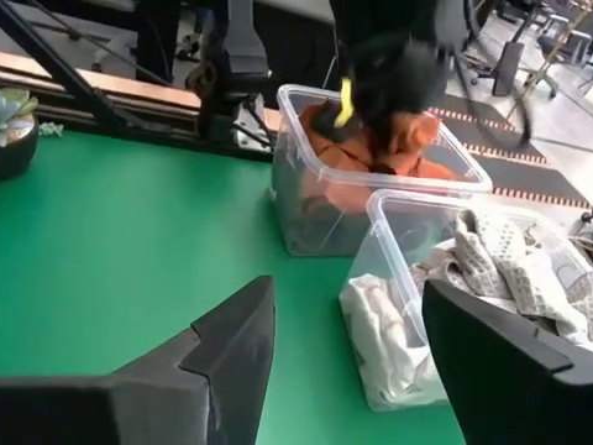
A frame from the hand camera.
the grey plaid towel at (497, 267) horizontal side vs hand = right
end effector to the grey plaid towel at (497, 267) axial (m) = 0.195
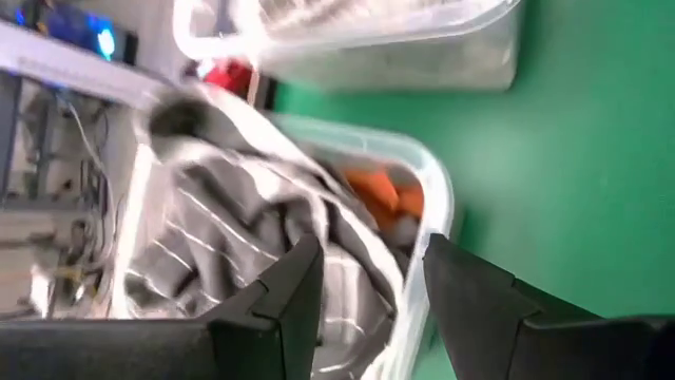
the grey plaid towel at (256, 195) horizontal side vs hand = left
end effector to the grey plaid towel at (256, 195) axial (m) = 0.110
